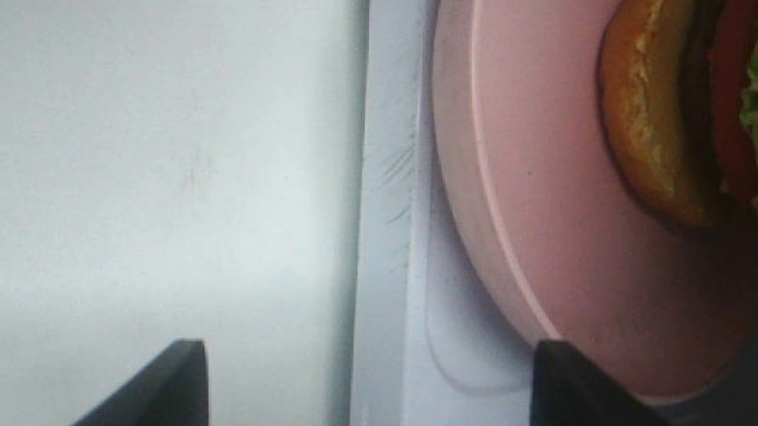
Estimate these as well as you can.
how much the gripper must go left-right, up-down and front-back for touching the burger (inches)? A rough figure will do. Use signs: + is right and down and forward.
=> 5, -1, 6
Estimate the camera's range to the pink plate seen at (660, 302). Measure in inches. A rough figure will do.
=> 11
Is the pink plate to your left, gripper-wise? (Y/N)
=> N
